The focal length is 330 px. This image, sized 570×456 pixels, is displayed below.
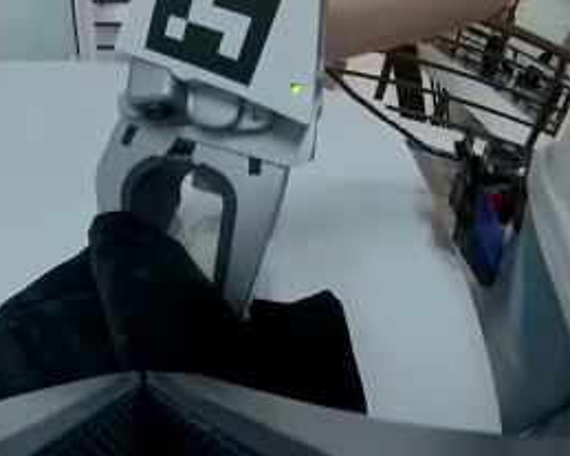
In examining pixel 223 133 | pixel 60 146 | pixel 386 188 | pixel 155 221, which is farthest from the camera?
pixel 386 188

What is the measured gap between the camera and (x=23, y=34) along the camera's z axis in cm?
111.7

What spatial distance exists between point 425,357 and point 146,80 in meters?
0.269

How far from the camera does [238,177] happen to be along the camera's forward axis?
17.4 cm

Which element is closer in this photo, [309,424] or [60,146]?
[309,424]

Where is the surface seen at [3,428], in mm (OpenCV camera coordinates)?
(-60, 50, 52)

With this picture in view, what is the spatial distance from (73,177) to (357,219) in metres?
0.306

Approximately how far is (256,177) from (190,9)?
3.47 inches

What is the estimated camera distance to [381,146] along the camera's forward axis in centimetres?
52.2

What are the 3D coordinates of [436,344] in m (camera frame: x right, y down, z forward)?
(0.124, 0.090, 0.272)

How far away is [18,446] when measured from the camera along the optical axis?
0.049 m

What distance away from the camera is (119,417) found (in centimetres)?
8.4

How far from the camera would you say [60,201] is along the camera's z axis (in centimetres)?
26.9

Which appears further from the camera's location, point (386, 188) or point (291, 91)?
point (386, 188)

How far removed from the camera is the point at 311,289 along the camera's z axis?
279 mm

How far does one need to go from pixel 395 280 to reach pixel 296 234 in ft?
0.319

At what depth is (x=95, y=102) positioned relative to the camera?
0.443 m
